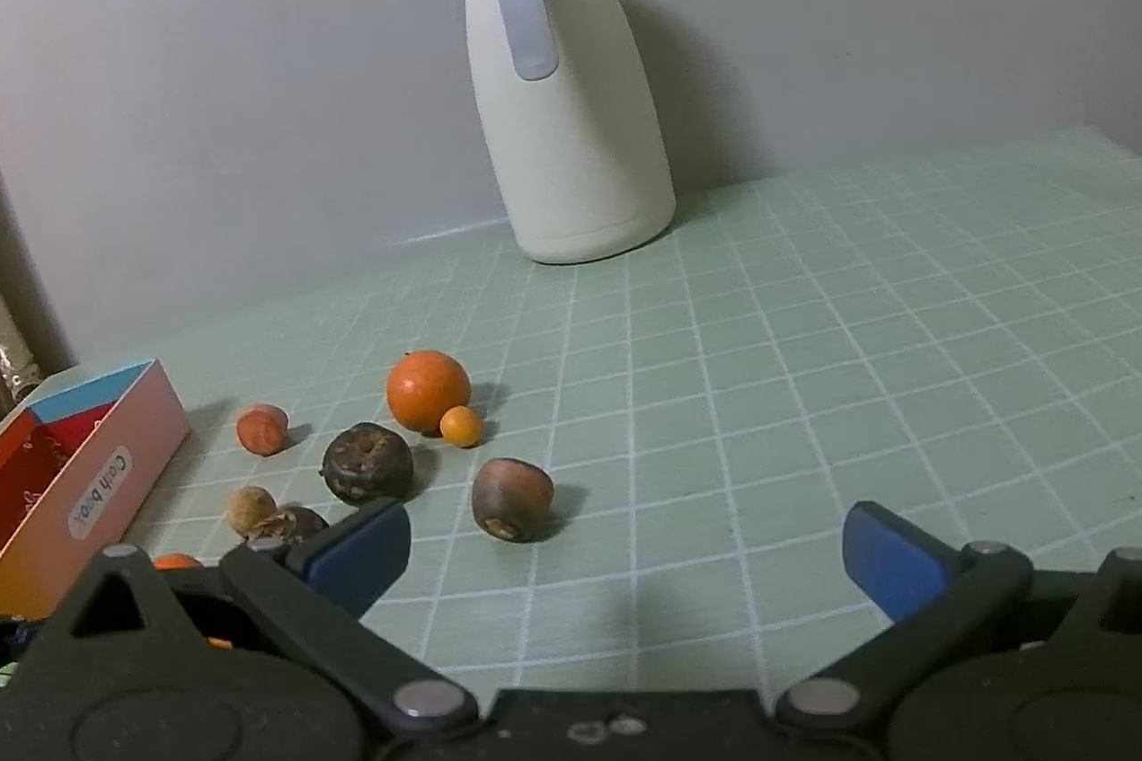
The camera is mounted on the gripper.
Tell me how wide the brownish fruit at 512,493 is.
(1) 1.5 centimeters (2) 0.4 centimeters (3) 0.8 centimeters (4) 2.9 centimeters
4
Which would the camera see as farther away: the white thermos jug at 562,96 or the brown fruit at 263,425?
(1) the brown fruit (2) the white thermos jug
2
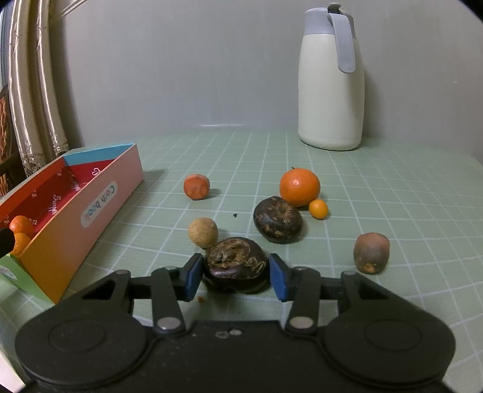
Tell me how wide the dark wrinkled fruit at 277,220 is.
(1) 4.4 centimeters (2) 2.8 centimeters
1
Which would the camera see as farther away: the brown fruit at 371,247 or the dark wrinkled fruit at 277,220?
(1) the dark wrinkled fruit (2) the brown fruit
1
